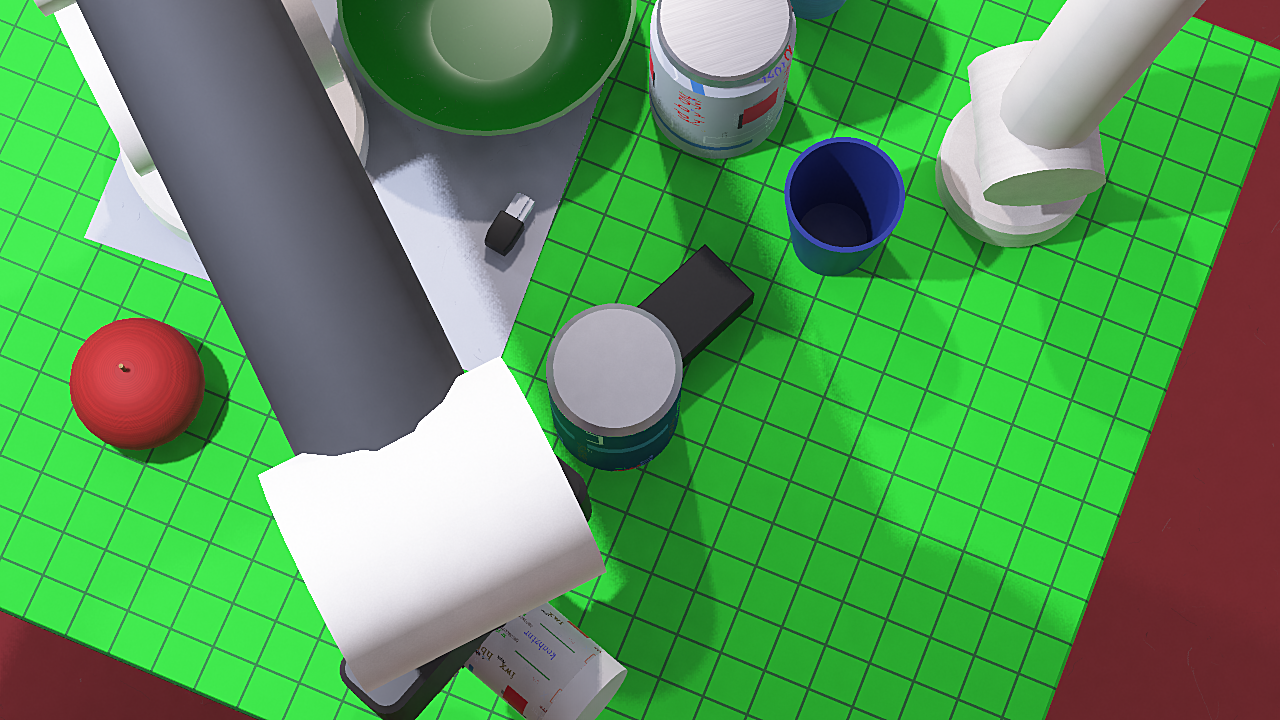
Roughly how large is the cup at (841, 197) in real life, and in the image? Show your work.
Physical size ≈ 7.4 cm
Opposite edges: (793, 246), (885, 154)
Size in the image = √((885 - 793)² + (246 - 154)²) = 130 px
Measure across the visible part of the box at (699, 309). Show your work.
Physical size ≈ 4.4 cm
Opposite edges: (669, 276), (720, 332)
Size in the image = √((720 - 669)² + (332 - 276)²) = 76 px
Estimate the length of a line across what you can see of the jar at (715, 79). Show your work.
Physical size ≈ 8.0 cm
Opposite edges: (649, 79), (787, 79)
Size in the image = 787 - 649 = 138 px
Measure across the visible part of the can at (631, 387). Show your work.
Physical size ≈ 7.1 cm
Opposite edges: (548, 387), (681, 387)
Size in the image = 681 - 548 = 133 px
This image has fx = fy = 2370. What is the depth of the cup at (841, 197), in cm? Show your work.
Distance from the camera = focal length × physical size / size in the image = 2370 × 7.4 / 130 = 134.9 cm
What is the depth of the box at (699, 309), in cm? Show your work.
Distance from the camera = focal length × physical size / size in the image = 2370 × 4.4 / 76 = 137.2 cm
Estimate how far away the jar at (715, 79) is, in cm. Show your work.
Distance from the camera = focal length × physical size / size in the image = 2370 × 8.0 / 138 = 137.4 cm
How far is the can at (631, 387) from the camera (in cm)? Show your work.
Distance from the camera = focal length × physical size / size in the image = 2370 × 7.1 / 133 = 126.5 cm
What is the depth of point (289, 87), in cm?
105.4
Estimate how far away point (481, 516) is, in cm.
101.0
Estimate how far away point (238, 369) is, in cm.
138.6
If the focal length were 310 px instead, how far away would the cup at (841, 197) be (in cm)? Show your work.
Distance from the camera = focal length × physical size / size in the image = 310 × 7.4 / 130 = 17.6 cm
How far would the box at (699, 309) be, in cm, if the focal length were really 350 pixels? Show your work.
Distance from the camera = focal length × physical size / size in the image = 350 × 4.4 / 76 = 20.3 cm
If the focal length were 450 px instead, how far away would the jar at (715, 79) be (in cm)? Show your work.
Distance from the camera = focal length × physical size / size in the image = 450 × 8.0 / 138 = 26.1 cm
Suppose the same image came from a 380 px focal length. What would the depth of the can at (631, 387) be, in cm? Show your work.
Distance from the camera = focal length × physical size / size in the image = 380 × 7.1 / 133 = 20.3 cm
